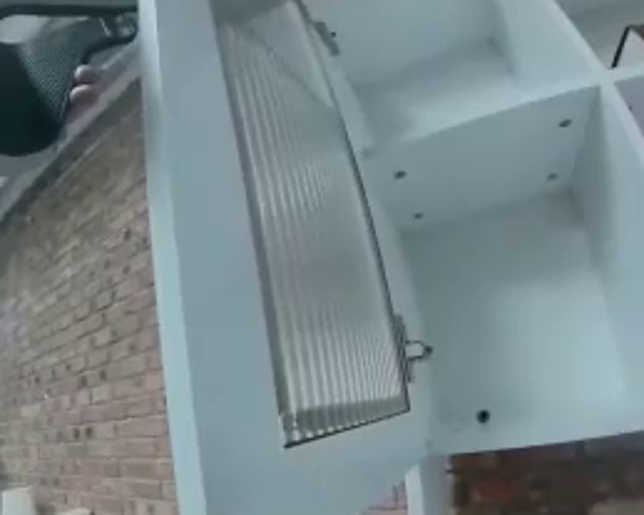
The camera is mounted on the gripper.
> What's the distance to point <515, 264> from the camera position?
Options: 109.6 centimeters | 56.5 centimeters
56.5 centimeters
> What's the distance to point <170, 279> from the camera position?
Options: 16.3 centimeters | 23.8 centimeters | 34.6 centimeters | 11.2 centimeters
11.2 centimeters
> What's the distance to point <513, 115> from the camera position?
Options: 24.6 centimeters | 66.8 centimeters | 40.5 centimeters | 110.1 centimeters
40.5 centimeters
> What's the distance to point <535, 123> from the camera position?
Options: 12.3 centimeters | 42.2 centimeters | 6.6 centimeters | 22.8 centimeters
42.2 centimeters
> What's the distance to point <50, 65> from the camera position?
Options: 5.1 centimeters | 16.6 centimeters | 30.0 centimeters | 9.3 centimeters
16.6 centimeters
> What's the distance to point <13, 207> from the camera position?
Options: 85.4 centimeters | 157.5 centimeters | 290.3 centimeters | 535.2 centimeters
157.5 centimeters
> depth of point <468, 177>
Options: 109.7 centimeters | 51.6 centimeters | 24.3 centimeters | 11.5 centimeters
51.6 centimeters
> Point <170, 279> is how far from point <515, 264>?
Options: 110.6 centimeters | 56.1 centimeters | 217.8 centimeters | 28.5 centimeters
56.1 centimeters
